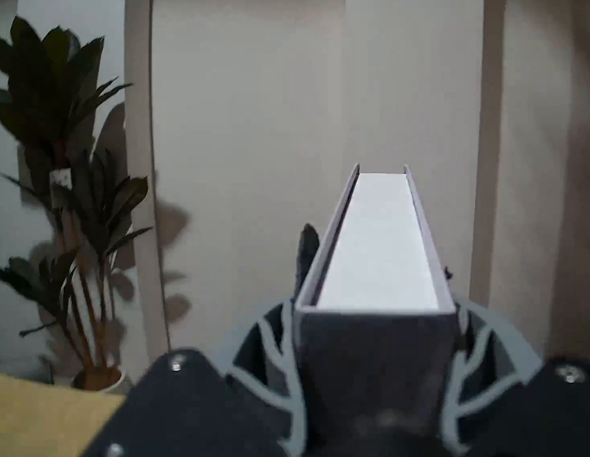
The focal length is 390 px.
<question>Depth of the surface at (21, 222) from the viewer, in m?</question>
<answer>Its depth is about 1.804 meters.</answer>
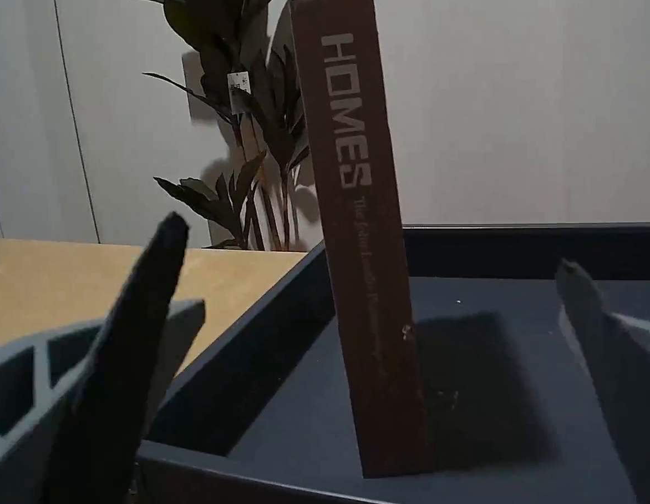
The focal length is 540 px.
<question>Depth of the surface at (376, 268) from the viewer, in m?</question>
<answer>Its depth is about 0.282 meters.</answer>
